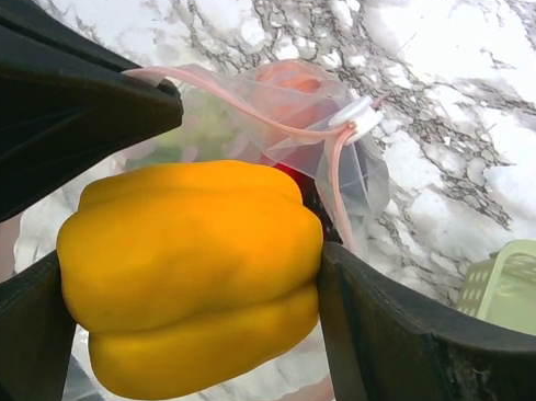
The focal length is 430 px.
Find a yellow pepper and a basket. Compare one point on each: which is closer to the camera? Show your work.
Yellow pepper: at (190, 262), depth ~ 11.2 cm
Basket: at (519, 289), depth ~ 35.3 cm
Depths: 11.2 < 35.3
Closer to the camera: yellow pepper
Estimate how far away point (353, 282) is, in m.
0.104
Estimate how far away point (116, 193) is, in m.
0.130
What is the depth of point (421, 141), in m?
0.390
